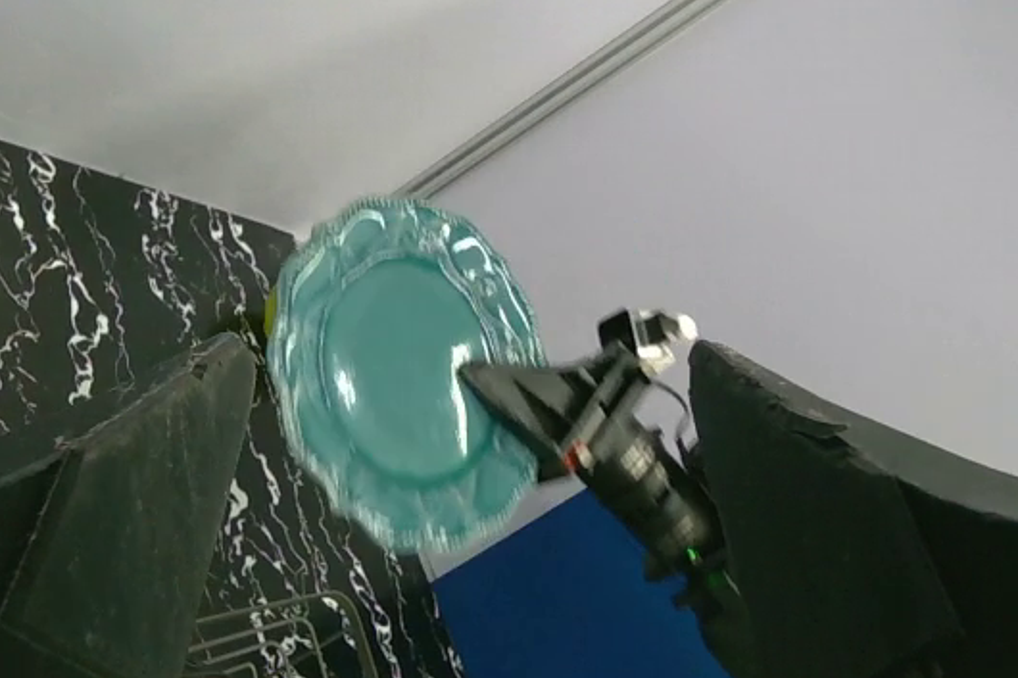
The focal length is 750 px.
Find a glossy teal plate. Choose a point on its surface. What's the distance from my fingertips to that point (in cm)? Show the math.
Where the fingertips would meet: at (473, 358), depth ≈ 14.9 cm
Glossy teal plate: at (396, 292), depth ≈ 46.4 cm
Forward = object depth - fingertip depth = 46.4 - 14.9 = 31.5 cm
Right of the fingertips ≈ -5.1 cm
Down from the fingertips ≈ 0.1 cm
Distance = √(forward² + right² + down²) = √(31.5² + (-5.1)² + 0.1²) = 31.9 cm
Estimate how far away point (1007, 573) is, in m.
0.06
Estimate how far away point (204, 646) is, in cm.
56.3
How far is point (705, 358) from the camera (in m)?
0.14
